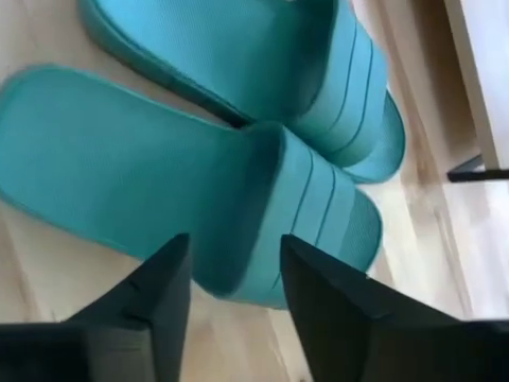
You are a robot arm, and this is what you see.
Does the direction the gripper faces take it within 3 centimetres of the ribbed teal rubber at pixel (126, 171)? Nope.
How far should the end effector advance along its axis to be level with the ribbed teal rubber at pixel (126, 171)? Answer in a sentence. Along where the gripper points, the separation between its tips and the ribbed teal rubber at pixel (126, 171) is 7.8 centimetres.
